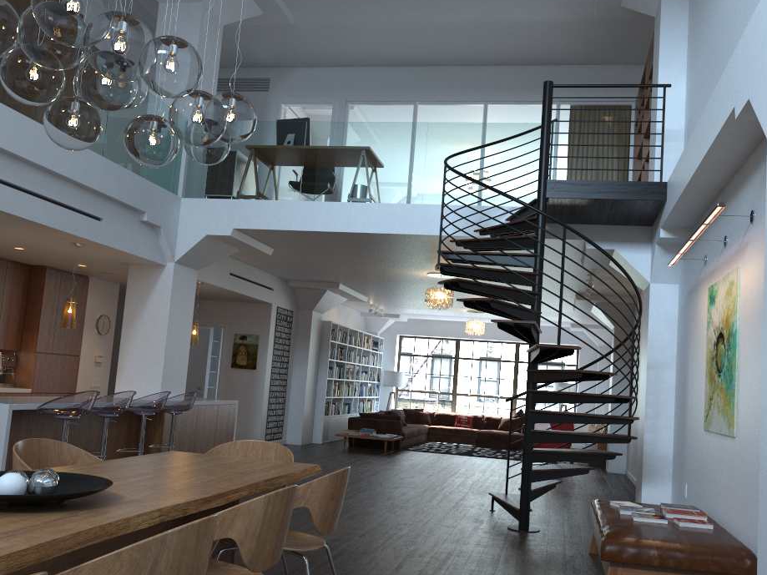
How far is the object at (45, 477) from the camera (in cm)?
272.8
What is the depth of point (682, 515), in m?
5.317
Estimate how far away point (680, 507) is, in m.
5.624
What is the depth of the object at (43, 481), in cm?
263.6
